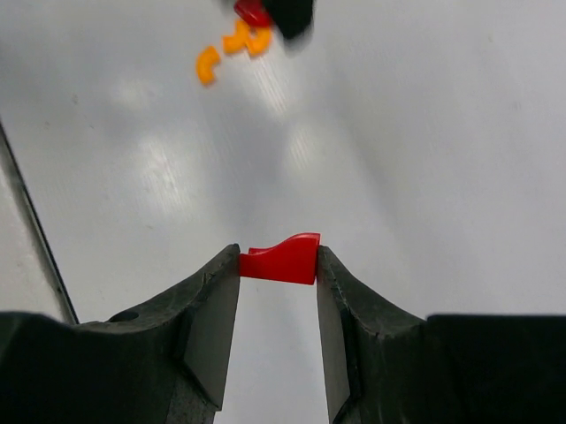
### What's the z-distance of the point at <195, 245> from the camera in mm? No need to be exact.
381 mm.

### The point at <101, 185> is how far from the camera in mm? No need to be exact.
378 mm.

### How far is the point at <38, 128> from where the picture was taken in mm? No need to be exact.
377 mm.

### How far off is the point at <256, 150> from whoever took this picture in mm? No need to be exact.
385 mm.

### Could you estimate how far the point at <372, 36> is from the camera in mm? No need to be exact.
393 mm.

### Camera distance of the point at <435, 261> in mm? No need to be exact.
390 mm.

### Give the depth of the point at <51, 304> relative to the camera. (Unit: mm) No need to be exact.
370 mm.

